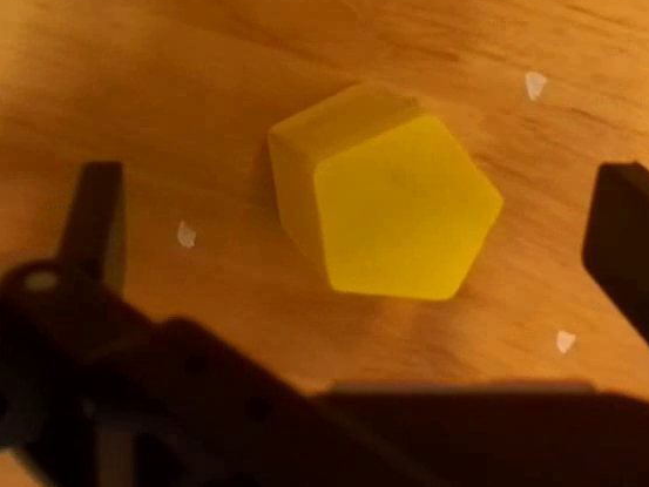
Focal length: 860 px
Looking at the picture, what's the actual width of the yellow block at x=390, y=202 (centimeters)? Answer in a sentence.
The real-world width of the yellow block at x=390, y=202 is close to 5.3 cm.

